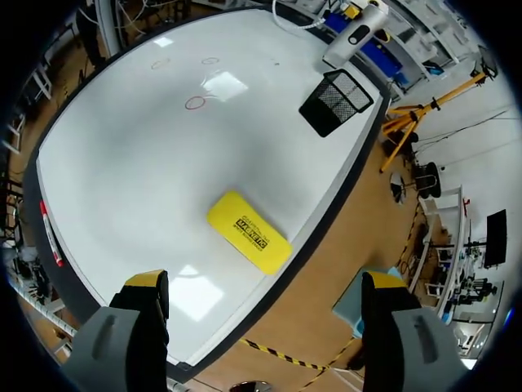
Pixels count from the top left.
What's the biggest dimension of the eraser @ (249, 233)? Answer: 110 mm
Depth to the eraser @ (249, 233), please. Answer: 198 mm
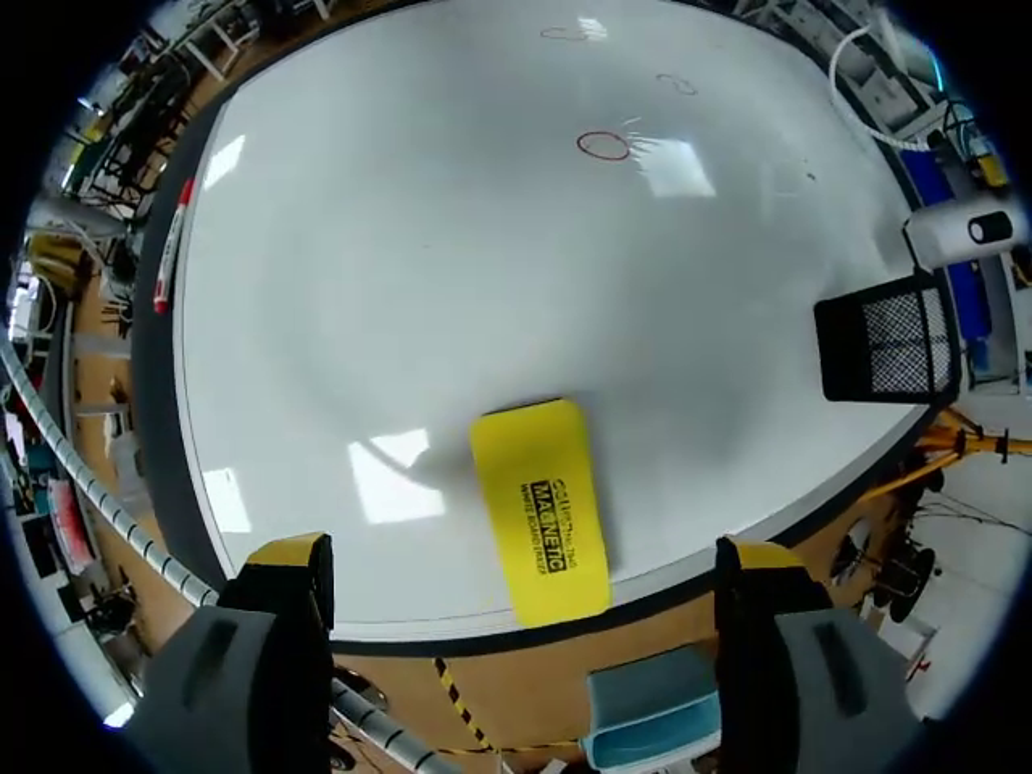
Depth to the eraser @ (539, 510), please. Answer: 141 mm
